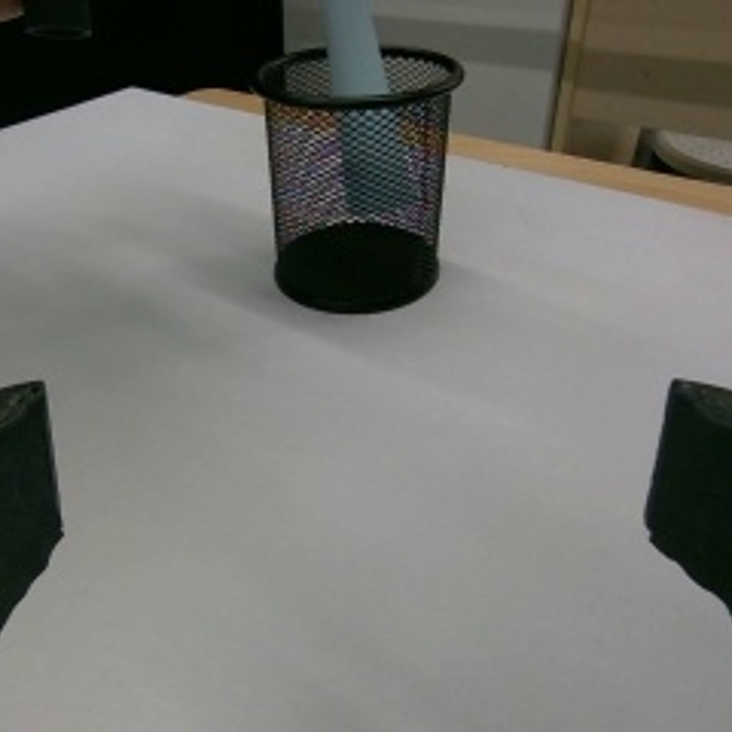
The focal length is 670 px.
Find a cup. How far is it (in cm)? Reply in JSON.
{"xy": [355, 144], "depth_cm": 26.2}
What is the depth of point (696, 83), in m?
1.238
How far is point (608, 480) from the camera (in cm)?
21.9
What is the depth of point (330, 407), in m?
0.258
